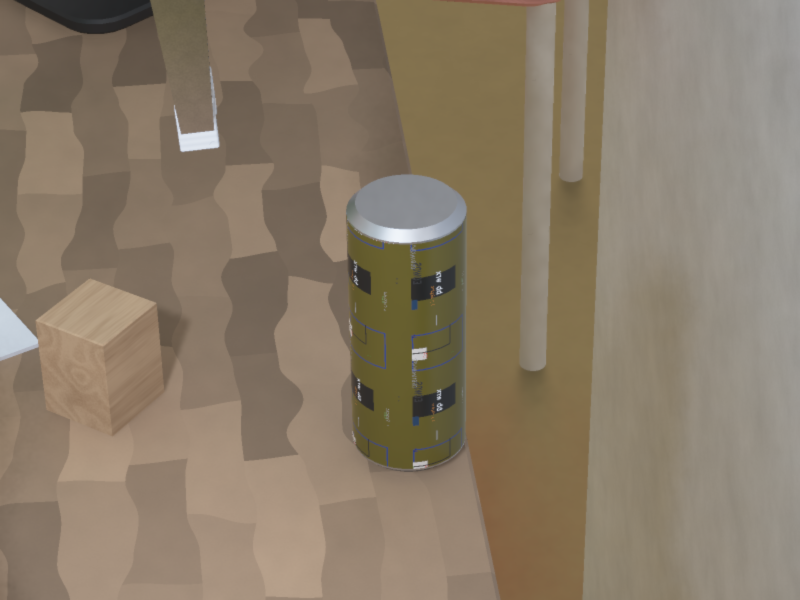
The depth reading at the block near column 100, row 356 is 1.087 m.
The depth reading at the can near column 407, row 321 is 1.035 m.
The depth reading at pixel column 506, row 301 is 2.585 m.
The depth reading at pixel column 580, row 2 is 2.650 m.
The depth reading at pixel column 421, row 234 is 1.012 m.
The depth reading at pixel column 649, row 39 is 1.660 m.
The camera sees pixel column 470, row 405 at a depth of 2.431 m.
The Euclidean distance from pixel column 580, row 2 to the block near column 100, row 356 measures 1.641 m.
